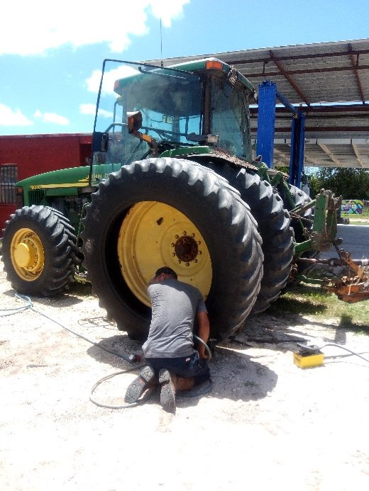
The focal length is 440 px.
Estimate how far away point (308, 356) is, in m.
3.504
